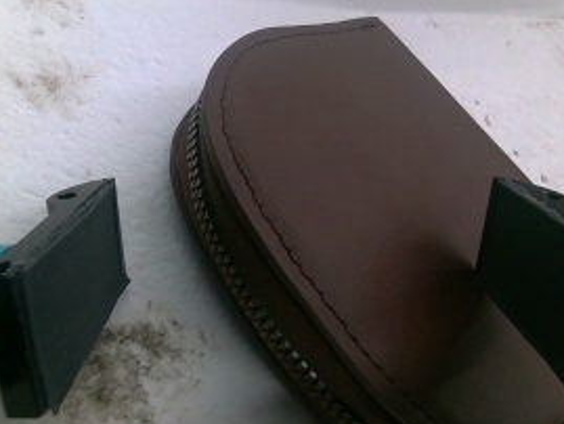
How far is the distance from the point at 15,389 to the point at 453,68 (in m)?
0.193

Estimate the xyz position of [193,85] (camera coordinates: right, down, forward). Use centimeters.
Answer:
(-2.6, -3.8, 13.4)

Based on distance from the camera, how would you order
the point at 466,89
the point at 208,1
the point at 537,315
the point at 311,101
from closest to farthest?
the point at 537,315 < the point at 311,101 < the point at 208,1 < the point at 466,89

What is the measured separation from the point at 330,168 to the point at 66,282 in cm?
5.5

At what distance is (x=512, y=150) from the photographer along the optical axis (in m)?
0.180

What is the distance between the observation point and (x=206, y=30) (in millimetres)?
149

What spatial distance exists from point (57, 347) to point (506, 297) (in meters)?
0.079

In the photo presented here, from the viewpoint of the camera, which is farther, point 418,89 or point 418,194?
point 418,89

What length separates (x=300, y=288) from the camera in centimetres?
8.5

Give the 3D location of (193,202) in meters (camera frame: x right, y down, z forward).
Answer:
(-0.020, -0.002, 0.103)

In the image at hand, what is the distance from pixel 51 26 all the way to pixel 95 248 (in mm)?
84

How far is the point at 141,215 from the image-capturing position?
0.108 m

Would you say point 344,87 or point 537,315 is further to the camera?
point 344,87

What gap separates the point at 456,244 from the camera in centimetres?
10.1

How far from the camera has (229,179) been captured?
93mm

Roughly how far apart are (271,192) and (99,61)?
0.239 ft

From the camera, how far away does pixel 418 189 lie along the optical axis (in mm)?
105

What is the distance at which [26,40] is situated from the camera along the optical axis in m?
0.119

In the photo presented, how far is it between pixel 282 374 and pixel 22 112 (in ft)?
0.290

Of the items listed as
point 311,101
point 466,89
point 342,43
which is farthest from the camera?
point 466,89

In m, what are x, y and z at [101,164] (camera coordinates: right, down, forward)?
(-0.045, -0.012, 0.110)

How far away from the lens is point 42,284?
6.0 cm

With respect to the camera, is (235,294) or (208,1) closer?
(235,294)
